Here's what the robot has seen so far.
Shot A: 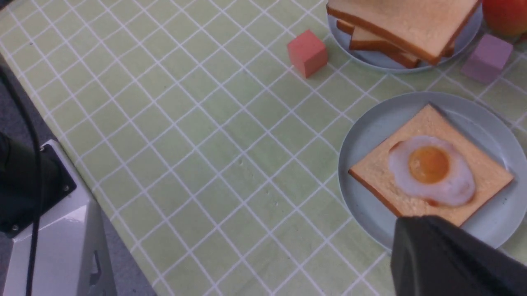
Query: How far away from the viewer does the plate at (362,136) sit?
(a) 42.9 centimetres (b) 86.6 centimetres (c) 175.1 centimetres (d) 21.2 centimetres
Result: (a)
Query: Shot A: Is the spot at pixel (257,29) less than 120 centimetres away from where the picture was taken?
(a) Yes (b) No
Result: (a)
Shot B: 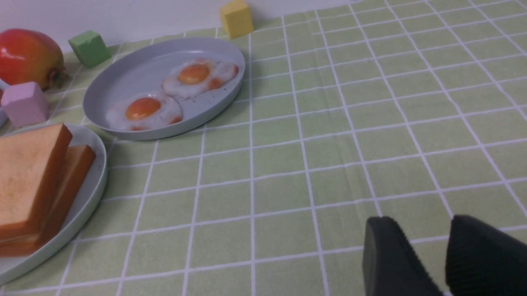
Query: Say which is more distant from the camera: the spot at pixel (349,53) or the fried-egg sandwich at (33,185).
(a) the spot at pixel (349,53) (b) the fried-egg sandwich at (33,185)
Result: (a)
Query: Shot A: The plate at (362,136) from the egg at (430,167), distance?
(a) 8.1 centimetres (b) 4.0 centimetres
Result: (a)
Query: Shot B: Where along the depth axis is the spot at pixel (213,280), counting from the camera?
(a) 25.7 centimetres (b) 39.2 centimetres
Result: (a)
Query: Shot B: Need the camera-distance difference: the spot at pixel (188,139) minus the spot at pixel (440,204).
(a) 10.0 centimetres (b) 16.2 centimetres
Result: (a)
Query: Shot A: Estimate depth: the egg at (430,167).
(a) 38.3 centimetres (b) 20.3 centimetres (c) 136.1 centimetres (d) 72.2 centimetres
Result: (a)
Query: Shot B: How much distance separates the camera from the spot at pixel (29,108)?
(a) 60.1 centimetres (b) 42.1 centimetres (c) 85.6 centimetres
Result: (b)
